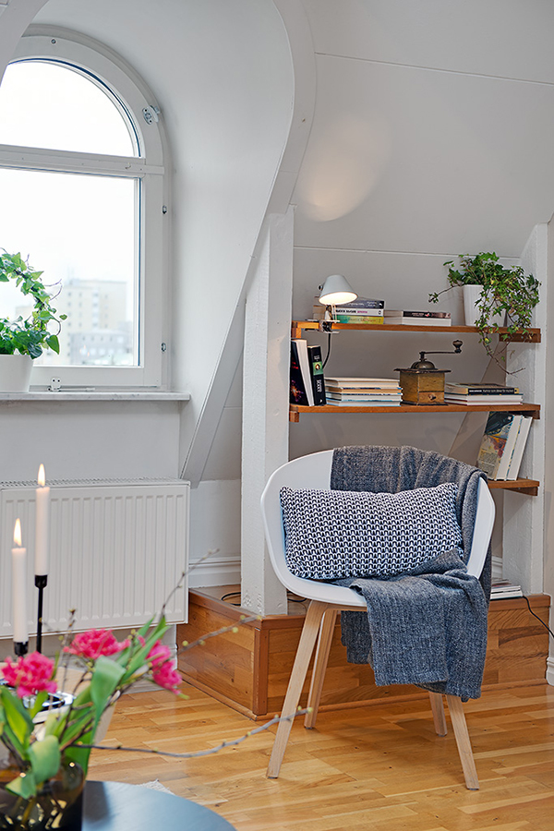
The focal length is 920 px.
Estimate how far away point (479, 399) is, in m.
3.207
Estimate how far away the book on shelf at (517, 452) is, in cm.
328.5
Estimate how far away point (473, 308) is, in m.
3.166
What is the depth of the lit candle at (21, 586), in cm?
118.7
